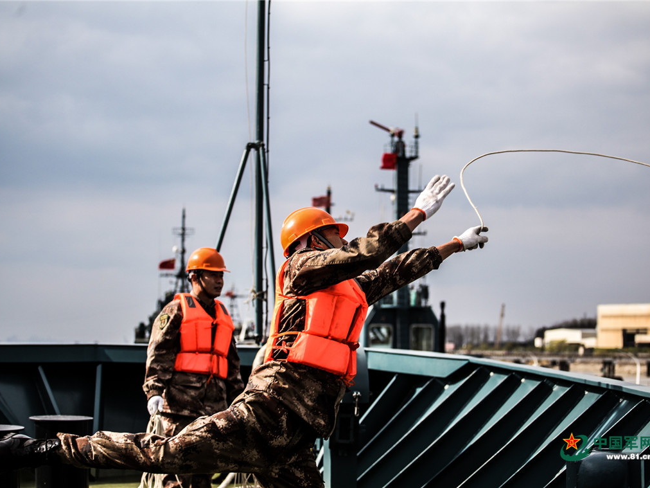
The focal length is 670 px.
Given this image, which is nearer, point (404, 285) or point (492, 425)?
point (404, 285)

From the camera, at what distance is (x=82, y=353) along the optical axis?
25.7ft

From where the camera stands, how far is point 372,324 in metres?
32.8

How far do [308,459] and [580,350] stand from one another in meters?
71.6

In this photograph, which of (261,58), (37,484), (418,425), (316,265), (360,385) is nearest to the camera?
(316,265)

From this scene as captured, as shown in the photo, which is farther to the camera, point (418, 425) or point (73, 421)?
point (418, 425)

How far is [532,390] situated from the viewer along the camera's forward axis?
5.16m

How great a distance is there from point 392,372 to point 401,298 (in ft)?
90.9

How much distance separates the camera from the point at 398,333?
109ft

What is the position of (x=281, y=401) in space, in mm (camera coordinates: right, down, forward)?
(-204, 731, 3139)

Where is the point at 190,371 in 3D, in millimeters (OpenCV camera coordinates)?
(-1004, 954, 5053)

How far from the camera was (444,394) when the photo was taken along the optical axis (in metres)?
6.20

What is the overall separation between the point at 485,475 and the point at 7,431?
10.4 ft

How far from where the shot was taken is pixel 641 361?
4740 cm

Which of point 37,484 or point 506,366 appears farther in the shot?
point 506,366

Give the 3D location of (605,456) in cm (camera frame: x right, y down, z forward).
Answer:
(124, 94, 297)

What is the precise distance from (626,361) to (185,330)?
1997 inches

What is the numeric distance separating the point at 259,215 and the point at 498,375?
489 cm

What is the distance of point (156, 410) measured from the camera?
4.81m

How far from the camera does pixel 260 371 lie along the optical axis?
3256mm

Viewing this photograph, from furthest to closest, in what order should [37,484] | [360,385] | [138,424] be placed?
[138,424]
[360,385]
[37,484]

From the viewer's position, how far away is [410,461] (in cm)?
566

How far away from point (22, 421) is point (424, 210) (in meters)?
6.10
